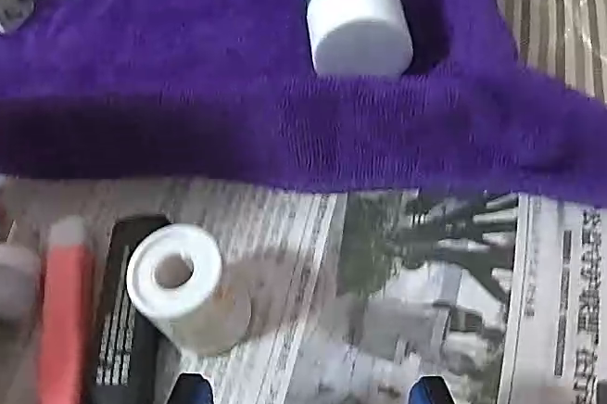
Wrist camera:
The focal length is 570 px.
Q1. Placing a thin print of this photo face down on a lightbox and looking down through the paper, which side would the towel seen at (170, 65) appear on: left or right?
A1. right

Q2. Suppose the image is mirrored across its vertical midline. Is the white tape roll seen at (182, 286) then right or left of centre?
A2. right

